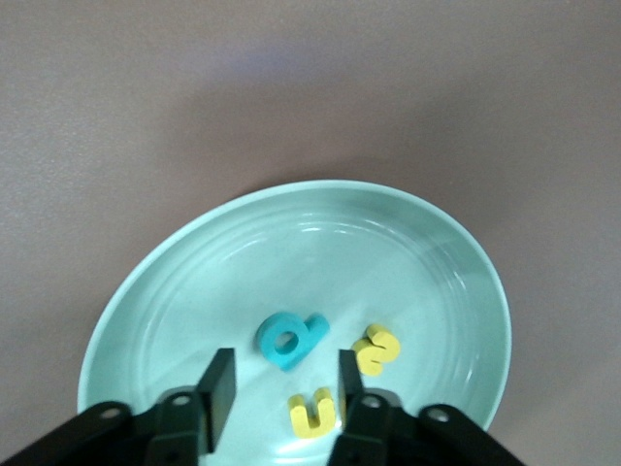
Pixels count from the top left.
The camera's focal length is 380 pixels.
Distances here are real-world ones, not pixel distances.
Distance from pixel (x=229, y=320) to pixel (x=557, y=365)? A rough figure will do.
around 21 cm
Which object, pixel (x=447, y=347) or pixel (x=216, y=121), has more distance to the camera?
pixel (x=447, y=347)
Is pixel (x=54, y=446) at a shallower depth than pixel (x=560, y=23)? Return a boolean.
true
Which object, pixel (x=229, y=320) or pixel (x=557, y=365), has more distance to the camera?
pixel (x=557, y=365)
Need depth of pixel (x=207, y=266) from the camera. A rough figure will do.
around 16 cm
Any idea how far pixel (x=447, y=347) is from pixel (x=560, y=23)? A rough figure will do.
around 17 cm
